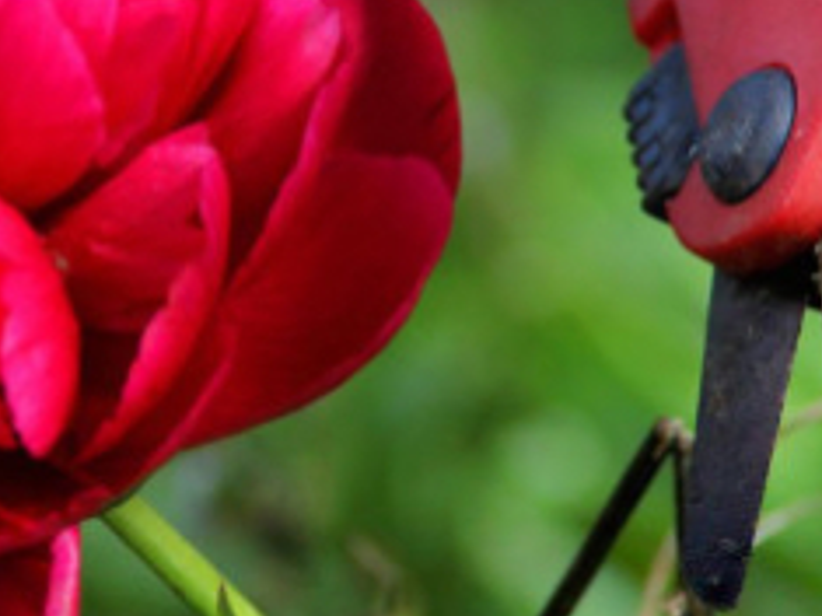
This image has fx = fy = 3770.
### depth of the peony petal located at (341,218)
371 mm

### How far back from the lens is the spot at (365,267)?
370 mm

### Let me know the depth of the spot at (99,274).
363 mm

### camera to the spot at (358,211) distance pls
371 mm

